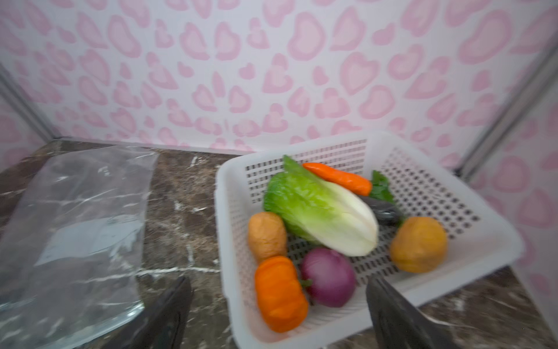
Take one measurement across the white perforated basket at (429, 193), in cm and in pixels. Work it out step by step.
Real size ≈ 35.6 cm
Edge pixels: (221, 264), (487, 205)
Size in pixels = √((487 − 221)² + (264 − 205)²) = 272 px
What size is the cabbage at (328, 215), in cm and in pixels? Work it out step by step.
Real size ≈ 17.6 cm
Edge pixels: (269, 183), (377, 243)
Size in pixels = √((377 − 269)² + (243 − 183)²) = 124 px
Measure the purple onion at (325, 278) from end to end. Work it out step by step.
Real size ≈ 6.4 cm
Edge pixels: (310, 295), (346, 258)
Size in pixels = √((346 − 310)² + (295 − 258)²) = 52 px
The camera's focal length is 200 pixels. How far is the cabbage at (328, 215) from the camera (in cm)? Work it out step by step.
Distance = focal length × real size ÷ size in pixels = 200 × 17.6 ÷ 124 = 28.4 cm
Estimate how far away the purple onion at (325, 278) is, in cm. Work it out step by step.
Distance = focal length × real size ÷ size in pixels = 200 × 6.4 ÷ 52 = 24.6 cm
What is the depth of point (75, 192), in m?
0.445
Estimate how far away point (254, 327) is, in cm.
19.5
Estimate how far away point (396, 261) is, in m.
0.294
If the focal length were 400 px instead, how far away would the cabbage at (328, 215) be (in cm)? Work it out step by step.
Distance = focal length × real size ÷ size in pixels = 400 × 17.6 ÷ 124 = 56.8 cm
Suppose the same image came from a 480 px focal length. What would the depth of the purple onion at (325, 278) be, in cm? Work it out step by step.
Distance = focal length × real size ÷ size in pixels = 480 × 6.4 ÷ 52 = 59.1 cm
